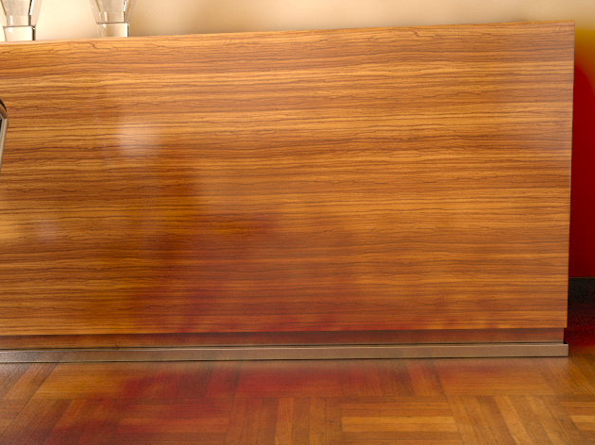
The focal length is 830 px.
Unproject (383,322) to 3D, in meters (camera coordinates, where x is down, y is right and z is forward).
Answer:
(0.27, 0.23, 2.29)

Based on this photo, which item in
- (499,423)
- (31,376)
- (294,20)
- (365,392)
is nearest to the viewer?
(499,423)

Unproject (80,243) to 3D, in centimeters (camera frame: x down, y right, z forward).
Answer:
(6, -59, 226)

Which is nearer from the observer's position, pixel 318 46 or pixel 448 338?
pixel 318 46

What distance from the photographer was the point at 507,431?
190 centimetres

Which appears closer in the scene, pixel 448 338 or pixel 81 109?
pixel 81 109

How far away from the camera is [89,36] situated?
2.57 m

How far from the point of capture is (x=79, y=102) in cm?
217

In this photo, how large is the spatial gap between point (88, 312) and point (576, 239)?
4.99 ft

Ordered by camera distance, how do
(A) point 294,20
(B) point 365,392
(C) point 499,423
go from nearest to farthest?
(C) point 499,423 < (B) point 365,392 < (A) point 294,20

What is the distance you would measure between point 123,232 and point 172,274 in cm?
18

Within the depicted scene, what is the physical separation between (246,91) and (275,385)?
2.50 feet

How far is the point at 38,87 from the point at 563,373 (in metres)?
1.56

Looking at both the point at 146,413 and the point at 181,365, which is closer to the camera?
the point at 146,413

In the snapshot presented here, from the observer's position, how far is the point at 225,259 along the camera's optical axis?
2.26 metres

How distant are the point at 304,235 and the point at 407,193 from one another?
29 centimetres

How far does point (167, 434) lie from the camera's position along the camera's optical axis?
6.26 feet

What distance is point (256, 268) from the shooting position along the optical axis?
2.26 meters

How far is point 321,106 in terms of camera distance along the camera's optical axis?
2167 mm

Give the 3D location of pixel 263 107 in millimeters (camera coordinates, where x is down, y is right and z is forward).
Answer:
(-301, -90, 2170)

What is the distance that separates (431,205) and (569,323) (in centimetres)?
68

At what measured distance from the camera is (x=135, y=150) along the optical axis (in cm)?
220

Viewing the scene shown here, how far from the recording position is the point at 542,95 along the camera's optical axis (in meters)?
2.15
